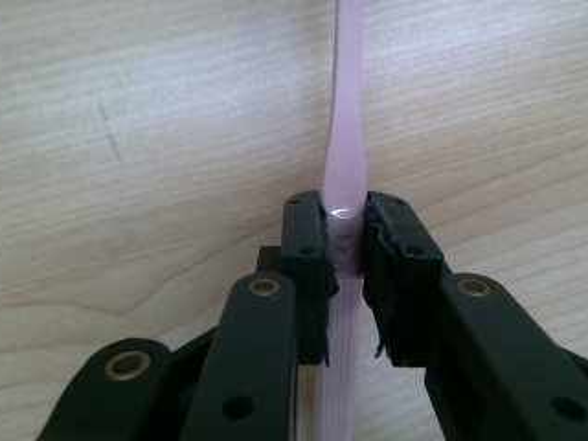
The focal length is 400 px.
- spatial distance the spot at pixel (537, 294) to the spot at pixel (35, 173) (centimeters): 16.6
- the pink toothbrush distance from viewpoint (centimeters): 9.2
